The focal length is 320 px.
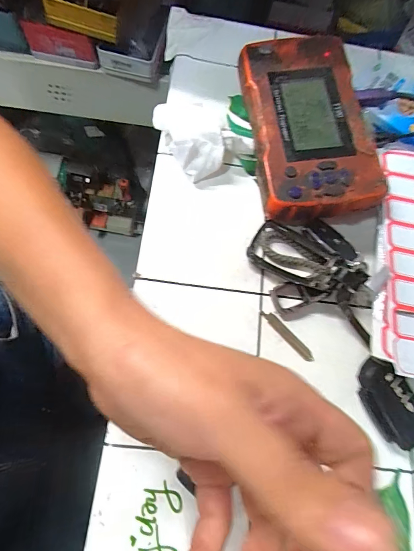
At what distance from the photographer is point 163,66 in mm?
461

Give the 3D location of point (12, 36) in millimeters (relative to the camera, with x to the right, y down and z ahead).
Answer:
(-281, -346, 460)

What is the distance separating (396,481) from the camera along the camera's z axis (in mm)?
233

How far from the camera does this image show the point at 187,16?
342 millimetres

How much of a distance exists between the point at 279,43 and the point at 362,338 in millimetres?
275

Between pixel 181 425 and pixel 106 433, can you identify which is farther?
pixel 106 433

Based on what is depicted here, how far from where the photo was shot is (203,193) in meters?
0.289

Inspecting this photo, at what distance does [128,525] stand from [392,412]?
198 mm

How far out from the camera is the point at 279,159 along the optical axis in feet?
0.857

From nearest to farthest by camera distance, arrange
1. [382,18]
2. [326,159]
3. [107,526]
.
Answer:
1. [107,526]
2. [326,159]
3. [382,18]

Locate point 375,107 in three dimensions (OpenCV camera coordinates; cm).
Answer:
(15.8, -15.8, 30.0)

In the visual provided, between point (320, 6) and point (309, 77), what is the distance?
13.47 inches

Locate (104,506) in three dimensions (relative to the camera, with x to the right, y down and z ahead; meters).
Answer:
(-0.067, 0.151, 0.209)

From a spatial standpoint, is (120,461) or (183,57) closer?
(120,461)

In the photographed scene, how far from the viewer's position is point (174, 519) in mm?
212

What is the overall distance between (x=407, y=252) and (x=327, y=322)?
86mm

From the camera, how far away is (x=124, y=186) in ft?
3.010

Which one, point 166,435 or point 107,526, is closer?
point 166,435

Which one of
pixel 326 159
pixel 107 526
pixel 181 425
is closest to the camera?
pixel 181 425

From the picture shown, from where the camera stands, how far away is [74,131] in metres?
0.876

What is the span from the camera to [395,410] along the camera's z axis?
233 mm

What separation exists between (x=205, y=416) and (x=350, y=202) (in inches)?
8.60

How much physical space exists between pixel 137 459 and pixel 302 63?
0.356 m
